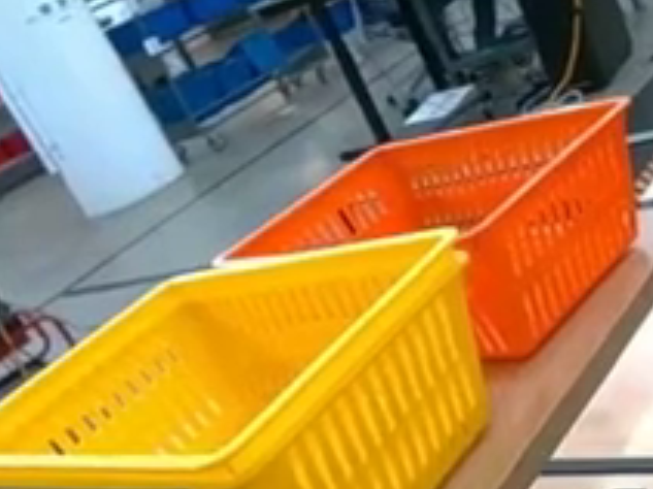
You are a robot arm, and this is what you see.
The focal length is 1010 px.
Q1. How far from the camera would you say the surface at x=521, y=311 is? (in centimetres) A rough figure will do. Write numbers in words.
A1. Thirty-four centimetres

Q2. Depth check: is the surface at x=341, y=487 in front of the surface at x=202, y=63 from the camera's point of view? Yes or no?
A2. Yes

Q3. So how much further back is the surface at x=177, y=75 than the surface at x=509, y=487, then? (in centimetres) A rough figure will do. Write numbers in words.
A3. Four hundred seventy-eight centimetres

Q4. Please tell me the depth of the surface at x=292, y=416 as seen from the camera. (in centimetres) A rough figure will do. Write numbers in words.
A4. Twenty-five centimetres

Q5. Work out how far the surface at x=521, y=311 is from the surface at x=159, y=69. (in centimetres) A rough figure will do. Write numbers in words.
A5. Four hundred eighty-six centimetres

